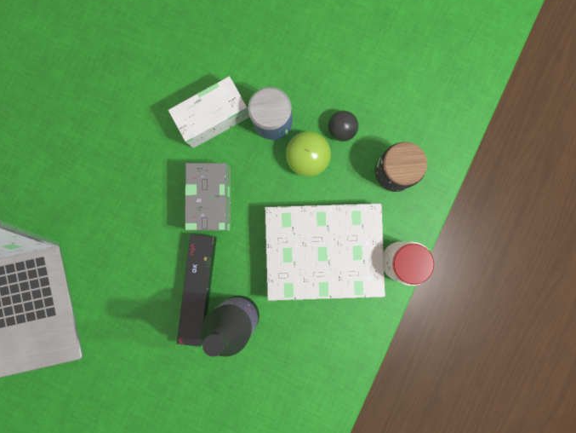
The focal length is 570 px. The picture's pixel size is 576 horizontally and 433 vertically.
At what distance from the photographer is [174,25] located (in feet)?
3.608

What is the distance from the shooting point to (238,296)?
41.76 inches

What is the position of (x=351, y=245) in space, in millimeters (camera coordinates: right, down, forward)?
(113, 52, 1010)

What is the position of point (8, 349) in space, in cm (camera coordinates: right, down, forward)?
(-51.6, 24.6, 107.2)

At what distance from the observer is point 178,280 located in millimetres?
1080

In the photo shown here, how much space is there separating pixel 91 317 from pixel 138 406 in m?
0.186

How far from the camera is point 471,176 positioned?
6.414ft

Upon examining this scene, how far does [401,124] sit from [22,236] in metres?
0.698

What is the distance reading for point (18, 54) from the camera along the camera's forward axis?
3.630 ft

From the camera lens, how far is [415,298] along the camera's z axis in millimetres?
1944

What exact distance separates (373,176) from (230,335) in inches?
16.80

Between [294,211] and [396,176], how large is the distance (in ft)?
0.621

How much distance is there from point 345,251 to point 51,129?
0.600 m

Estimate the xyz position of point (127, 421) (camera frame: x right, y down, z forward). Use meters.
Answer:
(-0.298, 0.380, 1.072)

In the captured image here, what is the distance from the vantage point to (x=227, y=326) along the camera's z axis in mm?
842

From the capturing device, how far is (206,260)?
1041 mm

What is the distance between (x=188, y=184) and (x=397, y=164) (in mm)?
365

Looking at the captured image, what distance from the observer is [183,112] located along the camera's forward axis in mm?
1018
